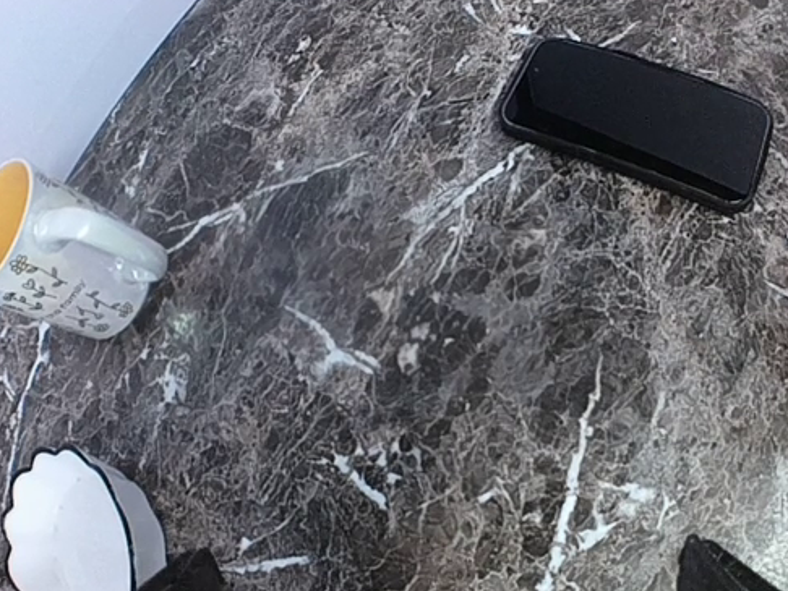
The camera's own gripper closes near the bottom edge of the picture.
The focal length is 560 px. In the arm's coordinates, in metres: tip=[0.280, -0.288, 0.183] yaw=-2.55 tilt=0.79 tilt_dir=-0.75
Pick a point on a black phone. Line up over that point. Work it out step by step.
Black phone: pixel (672, 128)
Going straight down, the gripper lands at: (532, 522)
Offset right in the picture ≈ 0.094 m
Offset up in the picture ≈ 0.196 m
Picture right, in the arm's axes = (cos(yaw), sin(yaw)) = (cos(-2.55), sin(-2.55)) = (-0.830, -0.558)
Picture up, in the arm's axes = (-sin(yaw), cos(yaw)) = (0.558, -0.830)
Move = offset right × picture right + offset up × picture up = 0.094 × (-0.830, -0.558) + 0.196 × (0.558, -0.830) = (0.031, -0.215) m
New position = tip + move = (0.280, -0.288) + (0.031, -0.215) = (0.311, -0.503) m
Distance to move = √(0.031² + (-0.215)²) = 0.217 m
Lined up already (within 0.02 m)? 0.217 ≥ 0.02, so no
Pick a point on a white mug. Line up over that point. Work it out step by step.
White mug: pixel (41, 253)
Going straight down, the gripper lands at: (532, 522)
Offset right in the picture ≈ -0.245 m
Offset up in the picture ≈ 0.131 m
Picture right, in the arm's axes = (cos(yaw), sin(yaw)) = (cos(-2.55), sin(-2.55)) = (-0.830, -0.558)
Picture up, in the arm's axes = (-sin(yaw), cos(yaw)) = (0.558, -0.830)
Move = offset right × picture right + offset up × picture up = -0.245 × (-0.830, -0.558) + 0.131 × (0.558, -0.830) = (0.276, 0.028) m
New position = tip + move = (0.280, -0.288) + (0.276, 0.028) = (0.556, -0.260) m
Distance to move = √(0.276² + 0.028²) = 0.277 m
Lined up already (within 0.02 m)? 0.277 ≥ 0.02, so no
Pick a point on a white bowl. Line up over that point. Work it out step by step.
White bowl: pixel (81, 525)
Going straight down, the gripper lands at: (532, 522)
Offset right in the picture ≈ -0.293 m
Offset up in the picture ≈ -0.022 m
Picture right, in the arm's axes = (cos(yaw), sin(yaw)) = (cos(-2.55), sin(-2.55)) = (-0.830, -0.558)
Picture up, in the arm's axes = (-sin(yaw), cos(yaw)) = (0.558, -0.830)
Move = offset right × picture right + offset up × picture up = -0.293 × (-0.830, -0.558) + (-0.022) × (0.558, -0.830) = (0.231, 0.182) m
New position = tip + move = (0.280, -0.288) + (0.231, 0.182) = (0.511, -0.106) m
Distance to move = √(0.231² + 0.182²) = 0.294 m
Lined up already (within 0.02 m)? 0.294 ≥ 0.02, so no
